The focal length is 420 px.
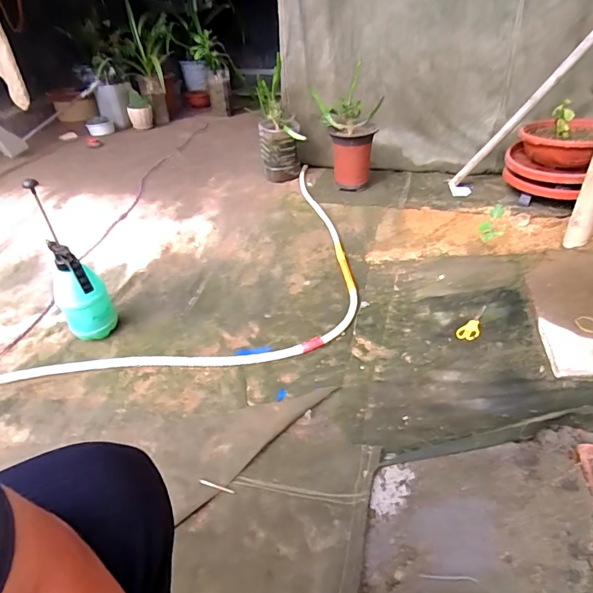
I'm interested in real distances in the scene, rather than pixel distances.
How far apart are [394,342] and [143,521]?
0.77m

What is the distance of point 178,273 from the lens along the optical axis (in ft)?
4.51

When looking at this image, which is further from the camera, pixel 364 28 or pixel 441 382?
pixel 364 28

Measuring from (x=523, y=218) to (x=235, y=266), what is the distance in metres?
0.93

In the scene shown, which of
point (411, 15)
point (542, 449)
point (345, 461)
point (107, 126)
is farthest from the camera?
point (107, 126)

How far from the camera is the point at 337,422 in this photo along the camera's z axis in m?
0.89

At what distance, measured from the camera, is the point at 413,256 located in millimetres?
1255

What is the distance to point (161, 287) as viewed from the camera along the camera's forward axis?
1.34 metres

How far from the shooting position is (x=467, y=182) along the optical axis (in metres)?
1.55

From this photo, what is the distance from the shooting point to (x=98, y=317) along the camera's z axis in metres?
1.14

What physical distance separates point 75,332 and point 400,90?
1381mm

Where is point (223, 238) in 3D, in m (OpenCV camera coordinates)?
(-0.258, -0.206, 1.465)

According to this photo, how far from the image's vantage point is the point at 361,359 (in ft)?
3.33

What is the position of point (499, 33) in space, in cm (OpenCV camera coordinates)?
(65.7, -85.1, 134.7)

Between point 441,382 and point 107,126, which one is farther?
point 107,126

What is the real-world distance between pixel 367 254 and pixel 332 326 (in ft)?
1.06

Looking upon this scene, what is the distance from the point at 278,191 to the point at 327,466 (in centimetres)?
110.7

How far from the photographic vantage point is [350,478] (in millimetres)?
772

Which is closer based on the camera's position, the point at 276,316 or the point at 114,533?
the point at 114,533

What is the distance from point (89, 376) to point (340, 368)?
65.0 cm

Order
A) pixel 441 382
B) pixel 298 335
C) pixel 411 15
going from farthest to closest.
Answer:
pixel 411 15 → pixel 298 335 → pixel 441 382

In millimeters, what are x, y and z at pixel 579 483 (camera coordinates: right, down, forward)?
(420, 278, 616)

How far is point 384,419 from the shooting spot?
2.851 feet
